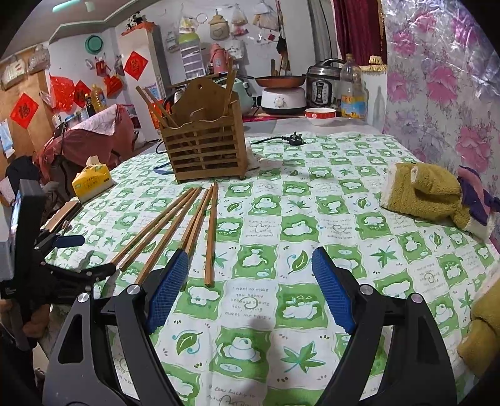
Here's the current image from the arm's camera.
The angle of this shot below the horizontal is 34°.
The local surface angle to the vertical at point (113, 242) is 90°.
